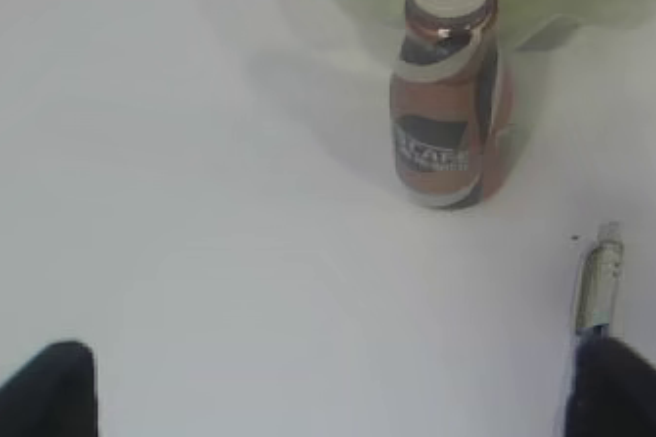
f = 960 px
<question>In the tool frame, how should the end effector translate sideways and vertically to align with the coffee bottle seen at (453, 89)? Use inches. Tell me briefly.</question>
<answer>Go 2.2 inches to the right and 1.8 inches down.</answer>
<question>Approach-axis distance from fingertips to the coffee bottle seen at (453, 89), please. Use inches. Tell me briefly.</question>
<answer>11.2 inches ahead.</answer>
